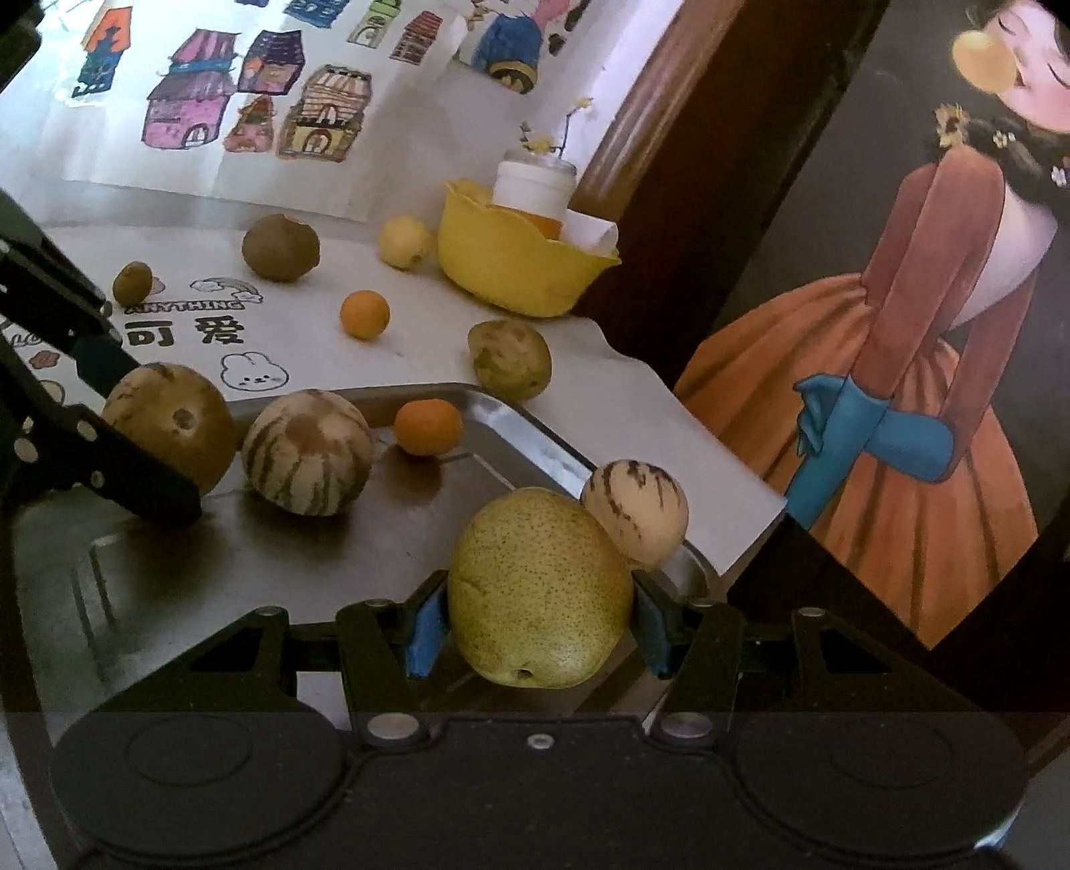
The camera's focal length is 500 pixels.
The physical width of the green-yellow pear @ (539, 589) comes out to 48 mm.
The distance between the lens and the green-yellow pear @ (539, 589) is 117 mm.
